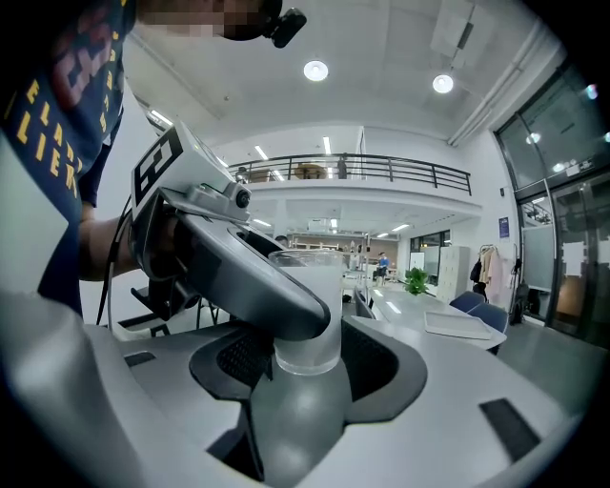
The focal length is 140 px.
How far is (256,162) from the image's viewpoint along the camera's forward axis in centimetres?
381.0

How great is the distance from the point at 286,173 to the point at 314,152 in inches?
114.15

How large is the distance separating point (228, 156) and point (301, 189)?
558.4cm

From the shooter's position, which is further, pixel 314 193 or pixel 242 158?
pixel 242 158

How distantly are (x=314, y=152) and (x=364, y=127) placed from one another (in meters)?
2.709

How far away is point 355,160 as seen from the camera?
11.102 feet

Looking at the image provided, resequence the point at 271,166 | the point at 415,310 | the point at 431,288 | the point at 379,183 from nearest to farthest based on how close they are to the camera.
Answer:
the point at 415,310 < the point at 379,183 < the point at 271,166 < the point at 431,288

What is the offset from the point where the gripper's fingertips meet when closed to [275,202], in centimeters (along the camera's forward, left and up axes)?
(356.0, 78.9, 116.4)

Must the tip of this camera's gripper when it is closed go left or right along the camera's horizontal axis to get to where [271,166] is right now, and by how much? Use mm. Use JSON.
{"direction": "left", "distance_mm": 1002}

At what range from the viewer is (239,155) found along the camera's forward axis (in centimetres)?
601.0

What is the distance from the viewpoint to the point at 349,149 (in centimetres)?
512.6

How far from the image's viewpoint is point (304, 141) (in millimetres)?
5073

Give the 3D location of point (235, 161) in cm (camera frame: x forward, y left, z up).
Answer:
(641.5, 363.6, 430.8)

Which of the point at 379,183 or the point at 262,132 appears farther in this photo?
the point at 262,132

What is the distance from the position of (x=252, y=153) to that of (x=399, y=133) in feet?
19.890

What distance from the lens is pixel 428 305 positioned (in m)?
0.912

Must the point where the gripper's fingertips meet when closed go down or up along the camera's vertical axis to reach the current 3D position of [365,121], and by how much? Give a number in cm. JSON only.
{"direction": "up", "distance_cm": 354.1}

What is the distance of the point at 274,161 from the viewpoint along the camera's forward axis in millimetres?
4092

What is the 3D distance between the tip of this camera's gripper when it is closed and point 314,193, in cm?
338.6

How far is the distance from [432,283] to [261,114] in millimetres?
8526

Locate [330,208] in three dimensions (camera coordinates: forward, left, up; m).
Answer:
(4.518, -0.779, 1.172)

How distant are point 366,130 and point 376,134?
0.338 metres

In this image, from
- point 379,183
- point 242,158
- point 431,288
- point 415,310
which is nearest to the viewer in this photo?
point 415,310

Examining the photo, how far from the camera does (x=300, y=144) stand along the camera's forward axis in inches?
206.56

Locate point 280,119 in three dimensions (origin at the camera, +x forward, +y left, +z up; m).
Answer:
(3.496, 0.765, 3.772)

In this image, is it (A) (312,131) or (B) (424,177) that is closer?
(B) (424,177)

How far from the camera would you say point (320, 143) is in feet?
16.660
